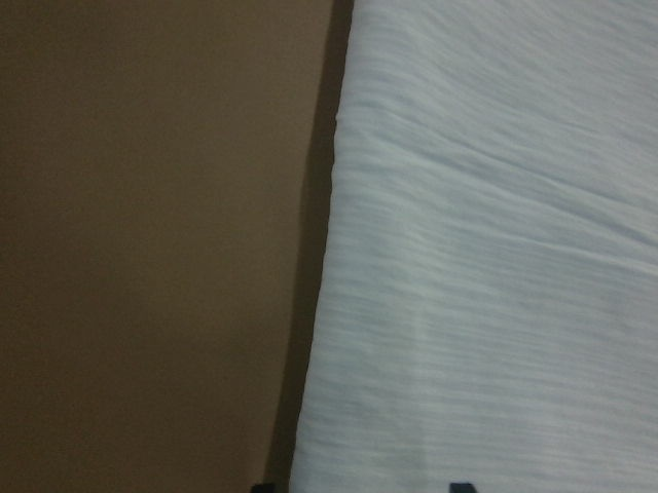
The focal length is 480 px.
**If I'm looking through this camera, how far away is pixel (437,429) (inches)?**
6.9 in

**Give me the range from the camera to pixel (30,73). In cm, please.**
15.1 cm

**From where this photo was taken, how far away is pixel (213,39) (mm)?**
168 mm

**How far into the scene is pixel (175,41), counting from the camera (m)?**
0.164 m

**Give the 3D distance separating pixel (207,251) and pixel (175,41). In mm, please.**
73 mm

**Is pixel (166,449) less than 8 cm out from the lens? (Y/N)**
N

